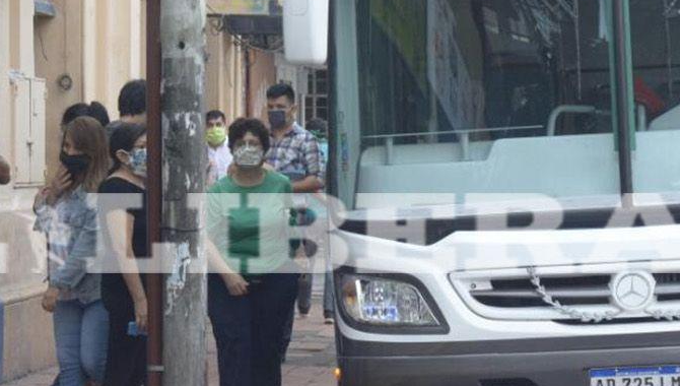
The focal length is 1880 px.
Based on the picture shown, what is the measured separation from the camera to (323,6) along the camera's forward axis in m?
8.44

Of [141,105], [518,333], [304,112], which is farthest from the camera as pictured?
[304,112]

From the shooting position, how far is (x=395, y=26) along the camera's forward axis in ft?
28.3

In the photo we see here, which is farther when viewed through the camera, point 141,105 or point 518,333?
point 141,105

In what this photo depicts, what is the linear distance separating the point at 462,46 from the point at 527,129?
1.58ft

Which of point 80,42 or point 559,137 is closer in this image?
point 559,137

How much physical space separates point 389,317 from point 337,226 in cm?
51

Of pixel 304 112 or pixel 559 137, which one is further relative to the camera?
pixel 304 112

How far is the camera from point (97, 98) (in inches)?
711

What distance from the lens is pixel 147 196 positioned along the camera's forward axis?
8.53m

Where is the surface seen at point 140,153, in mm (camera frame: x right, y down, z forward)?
(-1033, -203, 9781)

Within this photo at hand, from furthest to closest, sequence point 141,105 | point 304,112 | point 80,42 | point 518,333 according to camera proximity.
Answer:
point 304,112 > point 80,42 > point 141,105 > point 518,333

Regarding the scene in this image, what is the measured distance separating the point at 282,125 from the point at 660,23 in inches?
238

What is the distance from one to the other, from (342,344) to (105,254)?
139 cm

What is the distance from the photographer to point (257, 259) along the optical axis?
1039 cm

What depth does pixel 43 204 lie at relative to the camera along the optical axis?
9.89m

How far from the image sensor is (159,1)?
27.4 feet

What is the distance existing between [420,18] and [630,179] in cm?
122

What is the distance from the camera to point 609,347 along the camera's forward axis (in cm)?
809

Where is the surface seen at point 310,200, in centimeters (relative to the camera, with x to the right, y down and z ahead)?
(-23, 6, 1432)

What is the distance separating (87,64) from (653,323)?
33.7ft

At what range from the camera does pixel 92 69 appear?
58.5 feet

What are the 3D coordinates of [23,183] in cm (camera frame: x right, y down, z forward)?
(-242, -7, 1449)
